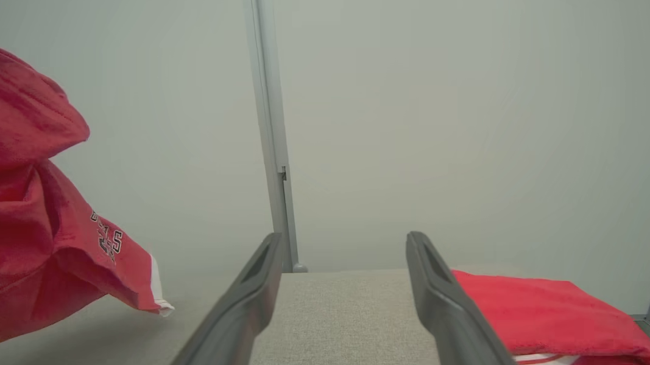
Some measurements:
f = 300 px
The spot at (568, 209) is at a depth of 71.3 centimetres.
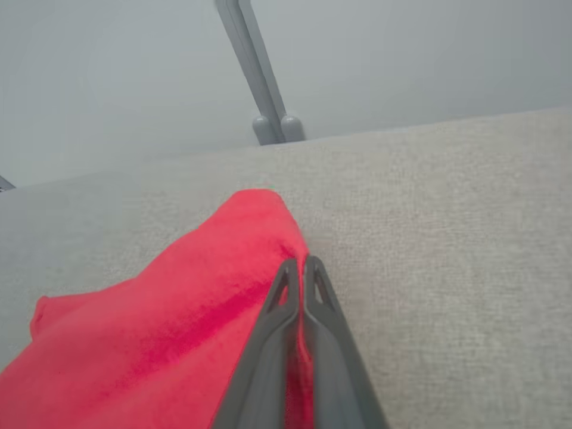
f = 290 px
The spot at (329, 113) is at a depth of 57.1 centimetres.
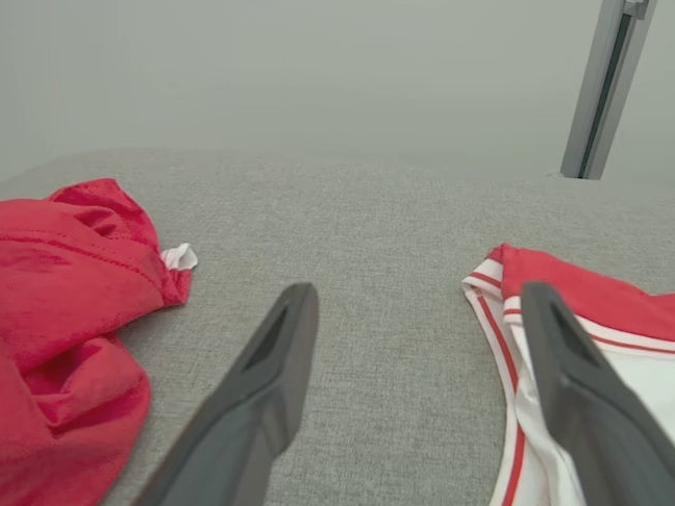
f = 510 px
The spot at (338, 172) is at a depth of 44.7 centimetres.
